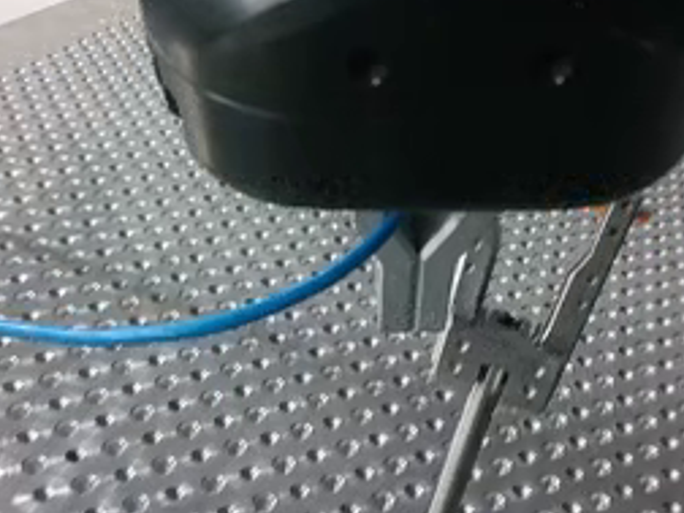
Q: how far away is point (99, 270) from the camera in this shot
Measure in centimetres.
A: about 39.8 cm
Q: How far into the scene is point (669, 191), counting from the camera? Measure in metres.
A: about 0.605 m
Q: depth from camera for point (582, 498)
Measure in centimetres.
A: about 32.9 cm
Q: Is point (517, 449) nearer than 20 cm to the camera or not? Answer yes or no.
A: no
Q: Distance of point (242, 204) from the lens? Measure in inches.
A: about 18.7 in
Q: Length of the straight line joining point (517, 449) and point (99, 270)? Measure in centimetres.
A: about 21.1 cm
